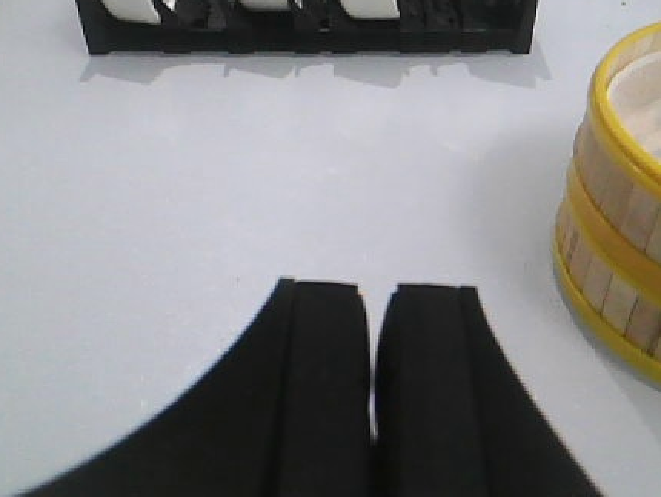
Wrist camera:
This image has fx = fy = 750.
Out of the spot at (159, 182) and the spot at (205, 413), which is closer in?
the spot at (205, 413)

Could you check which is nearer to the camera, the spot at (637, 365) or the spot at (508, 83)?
the spot at (637, 365)

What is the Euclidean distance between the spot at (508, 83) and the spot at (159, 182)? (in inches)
12.0in

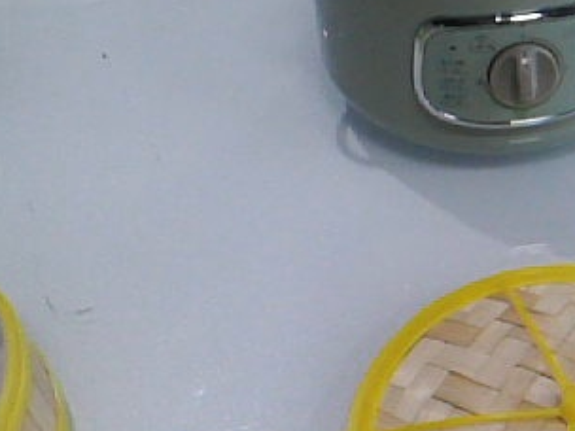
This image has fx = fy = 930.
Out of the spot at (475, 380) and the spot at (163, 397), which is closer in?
the spot at (475, 380)

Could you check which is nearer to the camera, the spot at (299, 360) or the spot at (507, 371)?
the spot at (507, 371)

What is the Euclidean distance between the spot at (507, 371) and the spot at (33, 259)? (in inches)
12.3in

